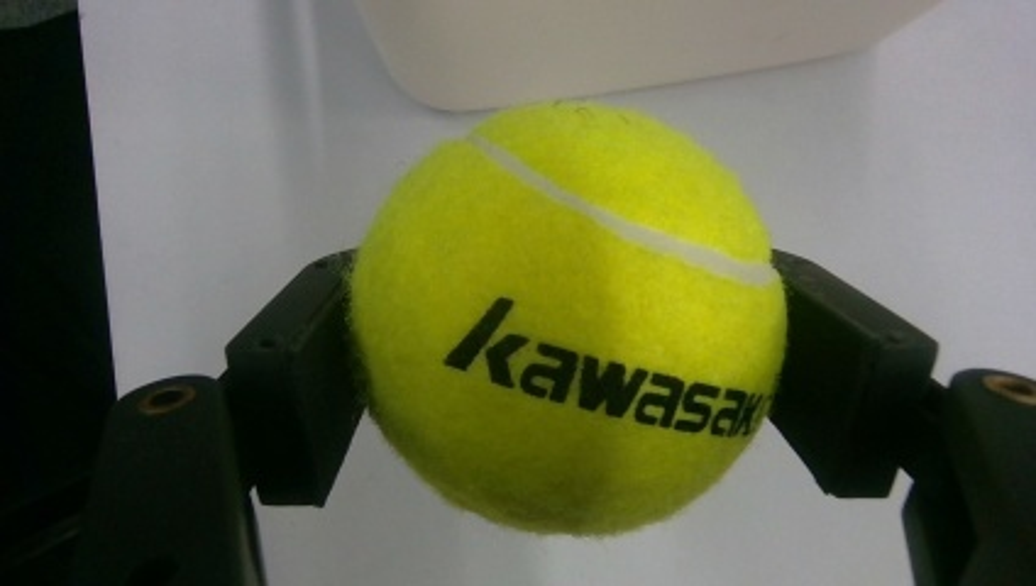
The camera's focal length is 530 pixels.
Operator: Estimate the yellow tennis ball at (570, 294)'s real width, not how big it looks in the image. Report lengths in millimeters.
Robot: 65 millimetres.
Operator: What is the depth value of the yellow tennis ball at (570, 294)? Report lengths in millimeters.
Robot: 65 millimetres.
